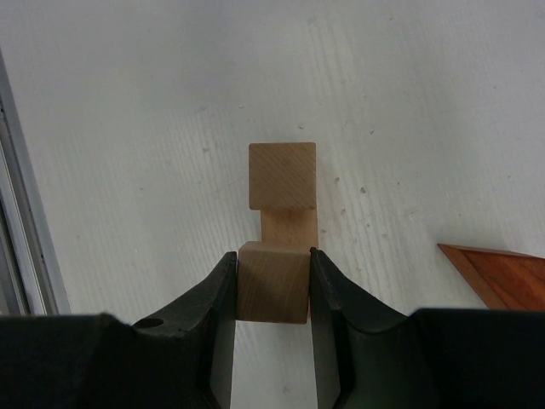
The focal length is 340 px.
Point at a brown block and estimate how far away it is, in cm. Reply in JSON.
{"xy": [273, 270], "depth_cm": 14.3}
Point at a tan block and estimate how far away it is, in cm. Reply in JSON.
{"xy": [294, 227], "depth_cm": 16.0}
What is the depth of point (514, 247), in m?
0.18
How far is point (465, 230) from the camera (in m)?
0.18
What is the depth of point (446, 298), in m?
0.18
